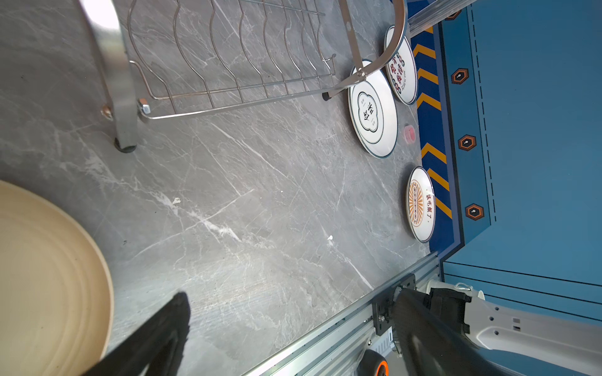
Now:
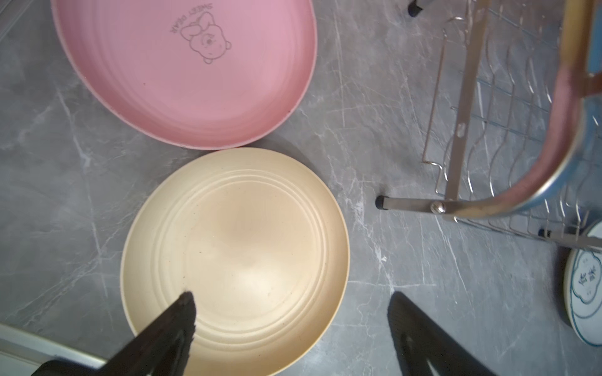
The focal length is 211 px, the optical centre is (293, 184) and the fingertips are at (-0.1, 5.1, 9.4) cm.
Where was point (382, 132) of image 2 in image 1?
[62, 50]
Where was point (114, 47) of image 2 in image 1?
out of view
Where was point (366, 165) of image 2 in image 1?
[65, 106]
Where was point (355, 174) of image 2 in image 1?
[52, 126]
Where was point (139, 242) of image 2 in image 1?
out of view
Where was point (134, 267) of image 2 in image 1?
out of view
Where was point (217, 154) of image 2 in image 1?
out of view
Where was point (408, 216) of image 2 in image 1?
[179, 141]
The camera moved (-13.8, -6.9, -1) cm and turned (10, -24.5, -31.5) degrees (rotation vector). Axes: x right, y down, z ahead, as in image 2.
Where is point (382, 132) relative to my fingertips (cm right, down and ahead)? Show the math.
Same point in image 1: (62, 50)
Lens distortion: small
With the camera's turn undone = (62, 50) rotated by (-10, 24.5, 31.5) degrees = (270, 68)
Disparity in x = 270 − 382 = -112 px
Pixels from centre = 270 − 293 = -23 px
Depth = (focal length × move right − pixels from centre × move ahead) ÷ disparity = (211 × (-13.8) − (-23) × (-1)) ÷ (-112) = (-2911.8 − 23) ÷ (-112) = -2934.8 ÷ (-112) = 26.2 cm
Right of the camera ≈ 11.0 cm
Down from the camera ≈ -6.1 cm
From the fingertips = (right, down, depth) − fingertips = (11.0, -6.1, 26.2) − (-0.1, 5.1, 9.4) = (11.1, -11.2, 16.8) cm
Between the fingers? no
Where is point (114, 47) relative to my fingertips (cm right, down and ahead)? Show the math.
Same point in image 1: out of view, so can't triangulate
Depth ≈ 17.7 cm
Right of the camera ≈ -15.0 cm
Down from the camera ≈ -10.8 cm
From the fingertips = (right, down, depth) − fingertips = (-15.0, -10.8, 17.7) − (-0.1, 5.1, 9.4) = (-14.9, -15.9, 8.3) cm
Between the fingers? no
